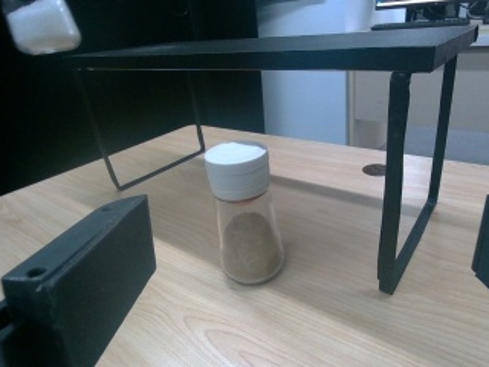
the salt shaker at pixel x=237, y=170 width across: 6 cm.
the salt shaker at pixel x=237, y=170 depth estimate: 32 cm.
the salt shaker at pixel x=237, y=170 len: 17 cm.
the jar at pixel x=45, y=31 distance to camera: 42 cm.
